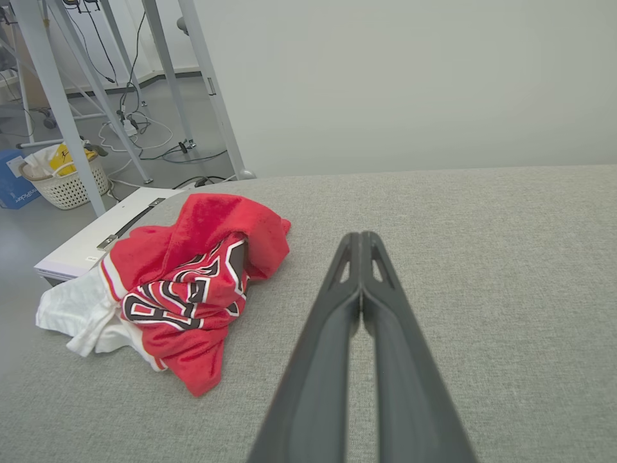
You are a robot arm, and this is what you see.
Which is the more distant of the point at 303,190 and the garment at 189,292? The point at 303,190.
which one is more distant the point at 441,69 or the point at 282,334 The point at 441,69.
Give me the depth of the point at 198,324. About 23.8cm.
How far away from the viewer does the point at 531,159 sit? About 59.3cm.
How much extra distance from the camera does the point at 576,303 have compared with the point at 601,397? About 4.6cm.
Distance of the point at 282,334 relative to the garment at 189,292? About 7.7cm.
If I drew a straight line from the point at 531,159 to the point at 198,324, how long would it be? About 68.3cm.
